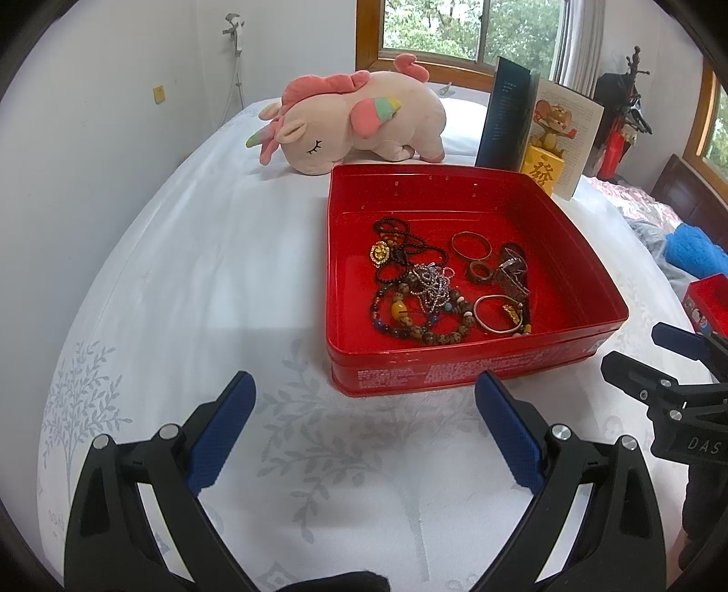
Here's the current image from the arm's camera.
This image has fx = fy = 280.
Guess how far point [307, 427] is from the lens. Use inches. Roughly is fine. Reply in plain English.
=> From the lens, point [307, 427] is about 7 inches away.
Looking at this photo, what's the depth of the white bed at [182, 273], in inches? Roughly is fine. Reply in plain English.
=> The camera sees the white bed at [182, 273] at a depth of 11 inches.
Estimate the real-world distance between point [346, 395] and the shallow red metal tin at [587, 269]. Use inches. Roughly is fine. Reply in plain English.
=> Straight-line distance, point [346, 395] to the shallow red metal tin at [587, 269]: 10 inches.
